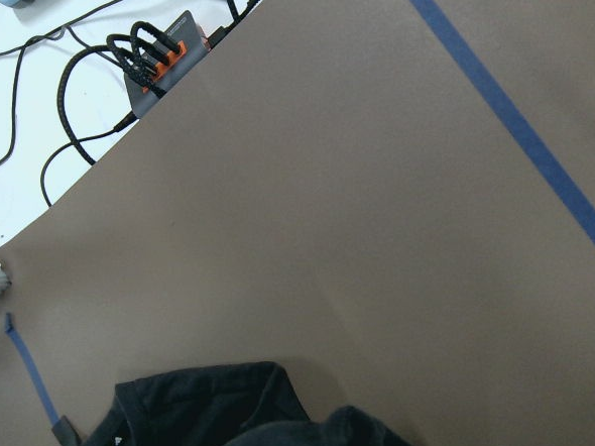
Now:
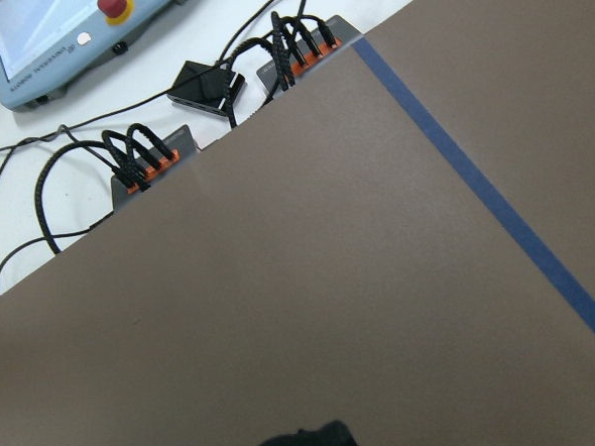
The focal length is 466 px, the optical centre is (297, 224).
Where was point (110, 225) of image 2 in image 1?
[136, 133]
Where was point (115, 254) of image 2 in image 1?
[144, 163]
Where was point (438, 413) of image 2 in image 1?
[434, 287]
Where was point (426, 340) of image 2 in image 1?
[425, 228]
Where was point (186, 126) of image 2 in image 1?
[187, 12]
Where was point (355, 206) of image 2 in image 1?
[360, 105]
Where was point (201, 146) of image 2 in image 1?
[206, 34]
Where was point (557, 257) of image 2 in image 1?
[549, 147]
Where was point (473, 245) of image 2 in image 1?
[471, 139]
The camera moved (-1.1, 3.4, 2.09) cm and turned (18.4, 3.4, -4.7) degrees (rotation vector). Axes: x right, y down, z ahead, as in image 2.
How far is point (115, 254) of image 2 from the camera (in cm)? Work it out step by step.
Match in image 1: (144, 163)
Lens distortion: small
With the camera's turn undone = (144, 163) rotated by (-18.4, -3.4, 4.7) degrees = (111, 300)
Shift in y = 300 − 254 = 46 px
Pixels from centre = 300 − 224 = 76 px
Depth = (focal length × move down − pixels from centre × move ahead) / shift = (466 × 3.4 − 76 × 2.09) / 46 = (1584.4 − 158.84) / 46 = 1425.56 / 46 = 31.0 cm
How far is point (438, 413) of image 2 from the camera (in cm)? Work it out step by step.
Match in image 1: (434, 287)
Lens distortion: small
With the camera's turn undone = (434, 287) rotated by (-18.4, -3.4, 4.7) degrees = (404, 461)
Shift in y = 461 − 413 = 48 px
Pixels from centre = 461 − 224 = 237 px
Depth = (focal length × move down − pixels from centre × move ahead) / shift = (466 × 3.4 − 237 × 2.09) / 48 = (1584.4 − 495.33) / 48 = 1089.07 / 48 = 22.7 cm
